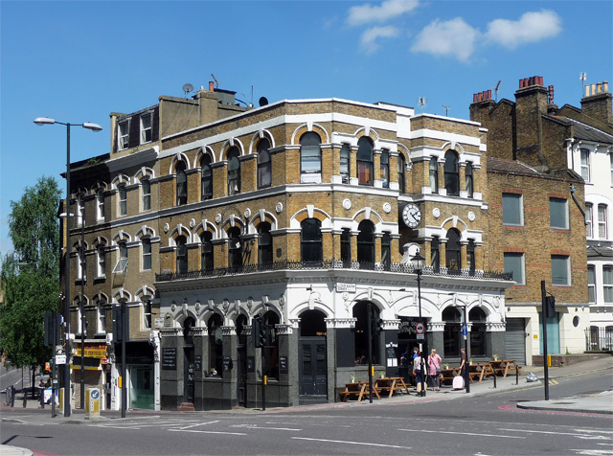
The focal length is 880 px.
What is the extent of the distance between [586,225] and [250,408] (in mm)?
22636

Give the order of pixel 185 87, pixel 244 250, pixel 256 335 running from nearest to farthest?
pixel 256 335, pixel 244 250, pixel 185 87

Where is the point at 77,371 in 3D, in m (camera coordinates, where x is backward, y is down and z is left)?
(-52.59, 8.58, 13.75)

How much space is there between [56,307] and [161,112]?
977 inches

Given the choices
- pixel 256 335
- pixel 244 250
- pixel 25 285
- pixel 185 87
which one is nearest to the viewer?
pixel 256 335

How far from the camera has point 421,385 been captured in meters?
35.2

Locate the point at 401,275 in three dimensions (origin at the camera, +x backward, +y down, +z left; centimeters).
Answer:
(-3912, 211, -425)

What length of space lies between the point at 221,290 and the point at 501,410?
17.3 m

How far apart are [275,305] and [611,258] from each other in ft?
70.0

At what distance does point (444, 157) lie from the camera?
42.2 metres

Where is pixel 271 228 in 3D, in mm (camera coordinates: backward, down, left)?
(-38938, 21, 1551)

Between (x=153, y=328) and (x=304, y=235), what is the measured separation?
1207 centimetres

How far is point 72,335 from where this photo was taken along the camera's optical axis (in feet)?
172

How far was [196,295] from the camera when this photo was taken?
42.9m

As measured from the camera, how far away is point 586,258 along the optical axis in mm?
48406

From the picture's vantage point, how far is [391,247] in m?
39.6

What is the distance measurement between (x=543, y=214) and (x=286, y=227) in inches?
633

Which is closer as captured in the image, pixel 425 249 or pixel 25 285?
pixel 425 249

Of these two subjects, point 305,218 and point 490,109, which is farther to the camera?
point 490,109

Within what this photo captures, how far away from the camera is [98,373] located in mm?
50250

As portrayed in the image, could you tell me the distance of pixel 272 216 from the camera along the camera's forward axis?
38.9m

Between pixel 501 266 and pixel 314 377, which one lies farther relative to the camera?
pixel 501 266

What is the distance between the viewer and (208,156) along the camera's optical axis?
43.5 meters
